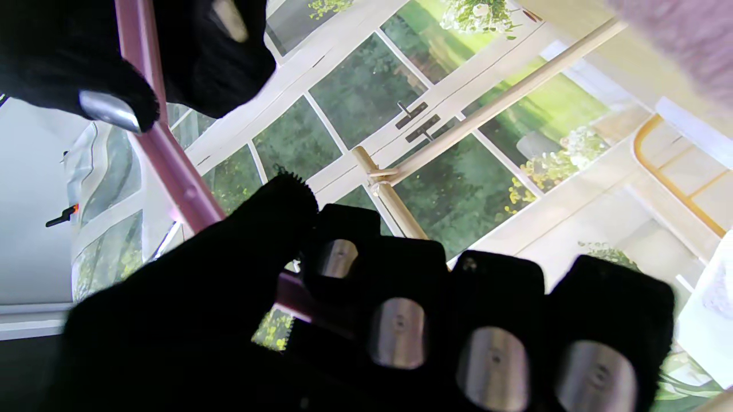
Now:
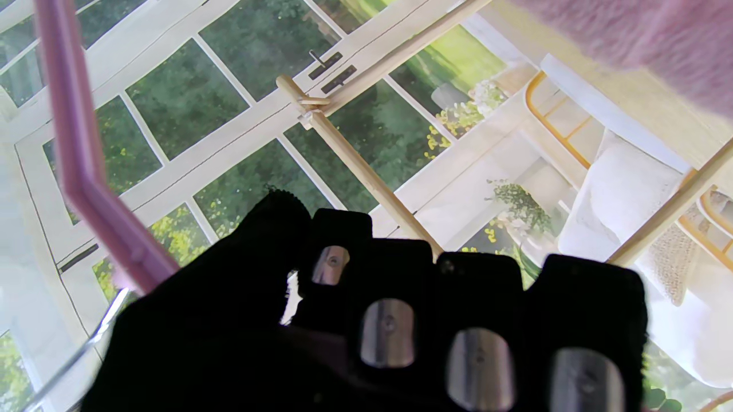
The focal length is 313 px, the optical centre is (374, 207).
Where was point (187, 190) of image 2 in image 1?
hidden
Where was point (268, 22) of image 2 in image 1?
[364, 78]
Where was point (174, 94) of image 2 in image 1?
[286, 142]
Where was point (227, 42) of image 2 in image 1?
[329, 97]
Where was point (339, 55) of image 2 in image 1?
[424, 105]
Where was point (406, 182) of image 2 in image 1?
[482, 238]
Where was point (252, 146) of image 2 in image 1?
[340, 190]
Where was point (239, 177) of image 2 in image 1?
hidden
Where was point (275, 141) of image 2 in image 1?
[360, 187]
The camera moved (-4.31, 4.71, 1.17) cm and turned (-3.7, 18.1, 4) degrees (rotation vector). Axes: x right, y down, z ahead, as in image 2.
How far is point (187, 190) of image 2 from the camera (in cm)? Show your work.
Match in image 1: hidden, so can't triangulate
Estimated depth ≈ 54.1 cm
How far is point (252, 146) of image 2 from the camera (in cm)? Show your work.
Match in image 1: (340, 190)
Lens distortion: small
Corrected for the turn = (340, 190) rotated by (3.7, -18.1, -4) degrees = (230, 173)
Disparity in y = 173 − 146 = 27 px
Pixels from centre = 173 − 207 = -34 px
Depth = (focal length × move down − pixels from centre × move ahead) / disparity = (313 × 4.71 − (-34) × 1.17) / 27 = (1474.23 − (-39.78)) / 27 = 1514.01 / 27 = 56.1 cm
